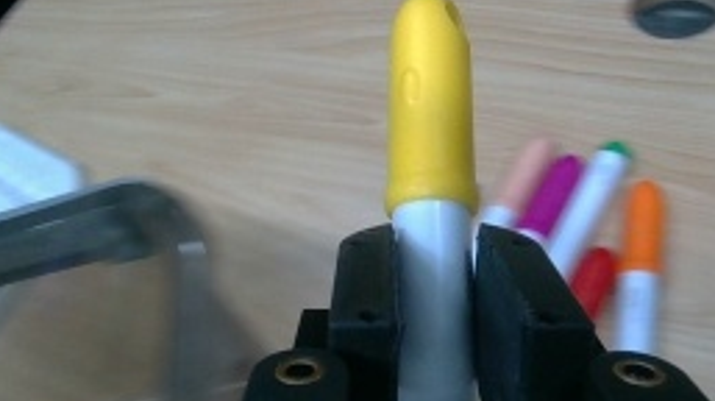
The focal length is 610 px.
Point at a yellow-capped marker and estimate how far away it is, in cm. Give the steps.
Location: (429, 93)
Endpoints: (390, 103), (471, 103)
Size in the image = 471 - 390 = 81 px
Actual size ≈ 1.6 cm
Distance from the camera = focal length × actual size / size in the image = 610 × 1.6 / 81 = 12.0 cm
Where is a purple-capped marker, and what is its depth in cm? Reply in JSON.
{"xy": [560, 176], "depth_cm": 27.5}
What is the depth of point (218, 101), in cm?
39.7
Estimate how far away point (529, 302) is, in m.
0.08
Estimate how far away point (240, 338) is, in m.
0.30
